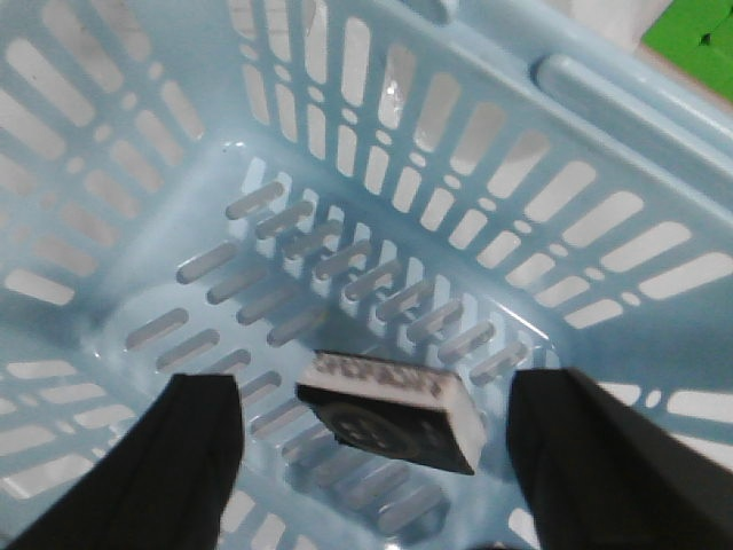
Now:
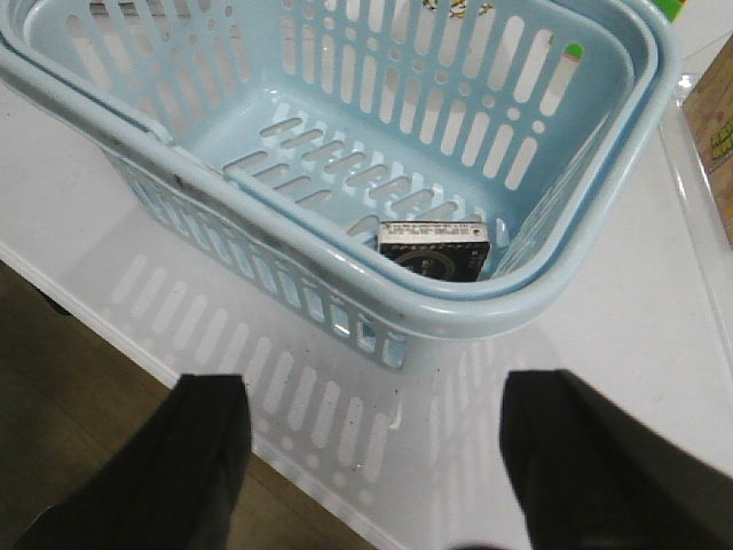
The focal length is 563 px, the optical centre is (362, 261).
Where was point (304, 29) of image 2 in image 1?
[279, 87]
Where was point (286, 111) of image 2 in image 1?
[261, 173]
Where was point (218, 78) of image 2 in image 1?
[154, 157]
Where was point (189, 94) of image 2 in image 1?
[112, 196]
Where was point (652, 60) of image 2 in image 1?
out of view
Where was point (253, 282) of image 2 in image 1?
hidden
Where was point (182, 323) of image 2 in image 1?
hidden
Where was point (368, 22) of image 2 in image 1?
[378, 115]
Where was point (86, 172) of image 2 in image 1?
out of view
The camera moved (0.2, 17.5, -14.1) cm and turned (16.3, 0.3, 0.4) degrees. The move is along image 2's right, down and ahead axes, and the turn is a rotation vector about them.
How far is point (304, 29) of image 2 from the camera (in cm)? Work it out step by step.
In image 1: (279, 87)
Lens distortion: small
Corrected for the turn = (279, 87) rotated by (-16.3, -0.3, -0.4) degrees = (279, 253)
Parallax in y = 253 − 29 = 224 px
Pixels from centre = 253 − 261 = -8 px
Depth = (focal length × move down − pixels from centre × move ahead) / parallax = (563 × 17.5 − (-8) × (-14.1)) / 224 = (9852.5 − 112.8) / 224 = 9739.7 / 224 = 43.5 cm
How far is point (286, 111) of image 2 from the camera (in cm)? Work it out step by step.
In image 1: (261, 173)
Lens distortion: small
Corrected for the turn = (261, 173) rotated by (-16.3, -0.3, -0.4) degrees = (258, 335)
Parallax in y = 335 − 111 = 224 px
Pixels from centre = 335 − 261 = 74 px
Depth = (focal length × move down − pixels from centre × move ahead) / parallax = (563 × 17.5 − 74 × (-14.1)) / 224 = (9852.5 − (-1043.4)) / 224 = 10895.9 / 224 = 48.6 cm
